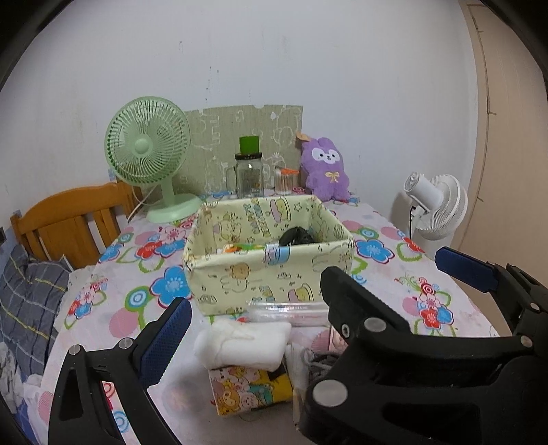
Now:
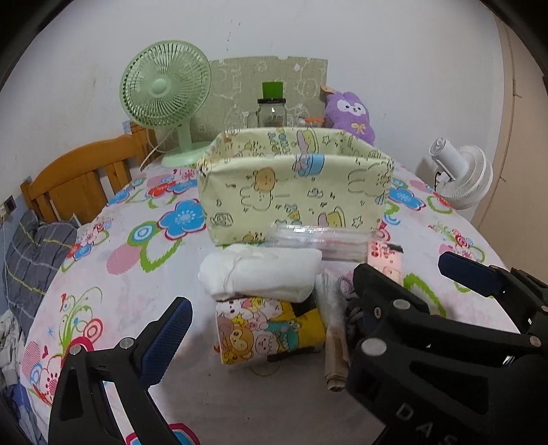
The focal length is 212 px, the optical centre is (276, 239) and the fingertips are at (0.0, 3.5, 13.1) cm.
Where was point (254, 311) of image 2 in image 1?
[239, 376]
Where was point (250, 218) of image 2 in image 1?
[230, 297]
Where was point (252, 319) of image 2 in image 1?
[238, 383]
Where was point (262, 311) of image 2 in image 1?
[245, 376]
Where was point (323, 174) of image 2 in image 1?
[289, 262]
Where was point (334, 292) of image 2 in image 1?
[299, 361]
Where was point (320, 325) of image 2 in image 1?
[289, 386]
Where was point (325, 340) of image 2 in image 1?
[292, 397]
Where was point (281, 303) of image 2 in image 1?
[258, 370]
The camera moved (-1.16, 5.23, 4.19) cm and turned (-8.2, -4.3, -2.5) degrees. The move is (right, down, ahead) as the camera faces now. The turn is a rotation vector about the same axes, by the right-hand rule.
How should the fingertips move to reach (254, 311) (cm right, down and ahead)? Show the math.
Same point in image 1: (239, 376)
Lens distortion: too large to triangulate
Depth by eye ~ 14.6 cm
Right of the camera ~ -1.5 cm
Down from the camera ~ 5.2 cm
From the fingertips = (right, down, depth) - fingertips = (-1.5, 5.2, 14.6) - (0.0, 3.5, 13.1) = (-1.5, 1.7, 1.5) cm
Between the fingers? no
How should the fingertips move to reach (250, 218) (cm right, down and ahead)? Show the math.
Same point in image 1: (230, 297)
Lens distortion: too large to triangulate
Depth by eye ~ 20.6 cm
Right of the camera = (x - centre x) * depth / focal length = (250 - 276) * 20.6 / 212 = -2.5 cm
Down from the camera = (y - centre y) * depth / focal length = (218 - 239) * 20.6 / 212 = -2.0 cm
From the fingertips = (right, down, depth) - fingertips = (-2.5, -2.0, 20.6) - (0.0, 3.5, 13.1) = (-2.5, -5.5, 7.5) cm
Between the fingers? no
